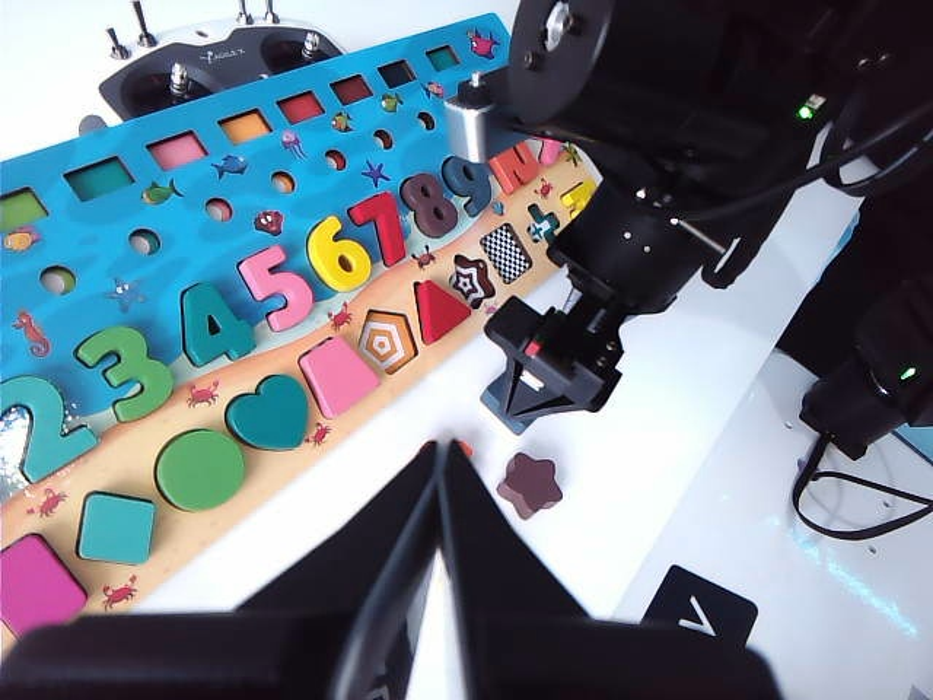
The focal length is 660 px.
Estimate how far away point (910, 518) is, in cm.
50.9
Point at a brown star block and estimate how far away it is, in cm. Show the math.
Position in the image: (528, 486)
Edge pixels: (509, 460), (553, 506)
Span in pixels = √((553 − 509)² + (506 − 460)²) = 64 px
Actual span ≈ 3.5 cm
Depth = focal length × actual span ÷ span in pixels = 660 × 3.5 ÷ 64 = 36.1 cm
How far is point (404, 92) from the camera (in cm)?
43.2
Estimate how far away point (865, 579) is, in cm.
46.6
